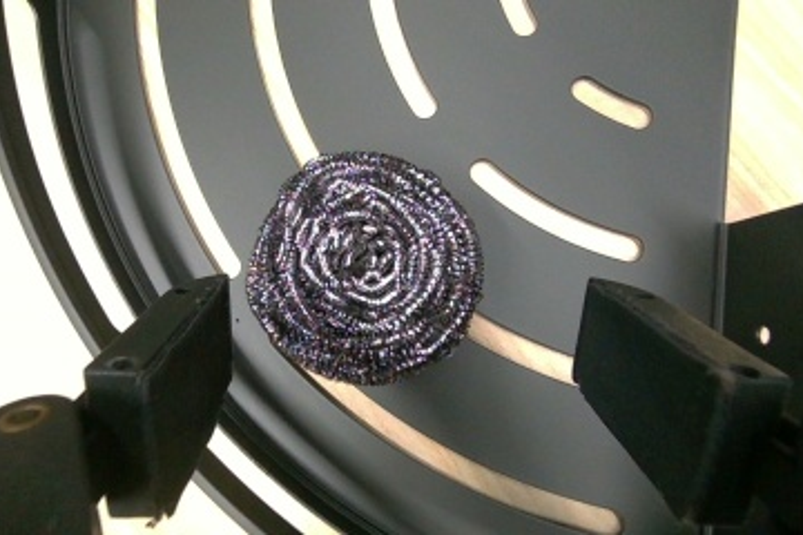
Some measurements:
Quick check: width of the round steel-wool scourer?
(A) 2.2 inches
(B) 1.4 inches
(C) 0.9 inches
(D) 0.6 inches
(A) 2.2 inches

